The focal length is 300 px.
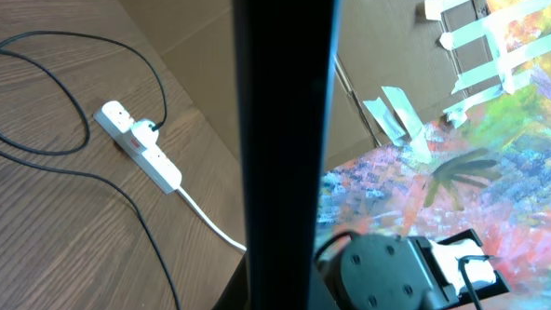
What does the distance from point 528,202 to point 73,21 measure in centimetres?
150.3

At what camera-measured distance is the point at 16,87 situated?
1.418 feet

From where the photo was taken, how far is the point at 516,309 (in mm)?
1387

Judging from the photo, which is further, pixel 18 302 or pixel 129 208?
pixel 129 208

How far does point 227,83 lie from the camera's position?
933 millimetres

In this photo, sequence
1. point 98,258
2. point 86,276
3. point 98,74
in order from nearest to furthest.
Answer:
1. point 86,276
2. point 98,258
3. point 98,74

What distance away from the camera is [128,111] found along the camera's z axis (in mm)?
636

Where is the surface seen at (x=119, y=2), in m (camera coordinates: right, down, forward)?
(-0.421, -0.413, 0.817)

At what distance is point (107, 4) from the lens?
0.758 m

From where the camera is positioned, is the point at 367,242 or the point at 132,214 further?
the point at 132,214

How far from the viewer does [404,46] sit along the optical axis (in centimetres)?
86.0

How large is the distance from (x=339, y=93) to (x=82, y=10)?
0.680 m

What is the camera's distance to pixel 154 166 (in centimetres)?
59.0

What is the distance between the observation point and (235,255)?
749 mm

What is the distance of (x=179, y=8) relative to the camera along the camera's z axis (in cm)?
85.1

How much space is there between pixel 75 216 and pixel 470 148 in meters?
1.119

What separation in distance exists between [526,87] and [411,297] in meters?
1.041

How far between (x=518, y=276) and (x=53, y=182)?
1.687 meters

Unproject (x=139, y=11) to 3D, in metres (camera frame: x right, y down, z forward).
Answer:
(-0.384, -0.404, 0.852)

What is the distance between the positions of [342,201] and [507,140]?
0.591 metres

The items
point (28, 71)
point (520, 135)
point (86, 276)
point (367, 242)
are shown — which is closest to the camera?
point (367, 242)

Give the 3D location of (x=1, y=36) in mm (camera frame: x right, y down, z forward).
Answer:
(-404, -174, 449)

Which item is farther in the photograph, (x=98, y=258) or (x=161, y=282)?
(x=161, y=282)
